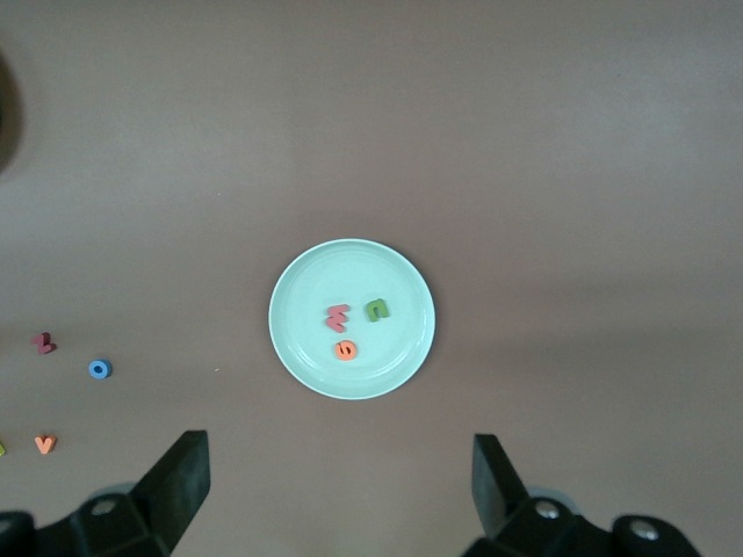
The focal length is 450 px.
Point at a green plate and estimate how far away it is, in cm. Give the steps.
Location: (290, 349)
Opposite edges: (268, 319), (435, 319)
Size in the image = 435 - 268 = 167 px
True size ≈ 20.0 cm
Depth = focal length * true size / size in the image = 450 * 20.0 / 167 = 53.9 cm
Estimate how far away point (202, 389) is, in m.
0.585
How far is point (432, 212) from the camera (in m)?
0.532
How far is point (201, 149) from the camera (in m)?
0.529
